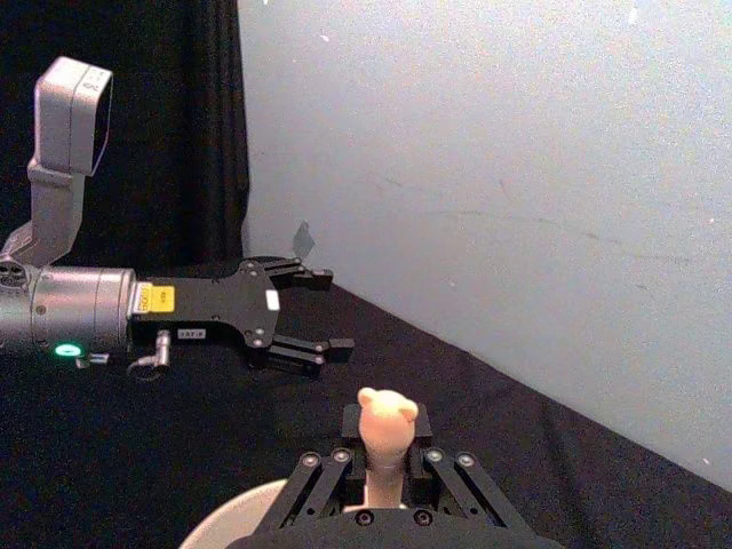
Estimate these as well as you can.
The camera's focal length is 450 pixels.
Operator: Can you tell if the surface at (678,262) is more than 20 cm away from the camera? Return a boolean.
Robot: true
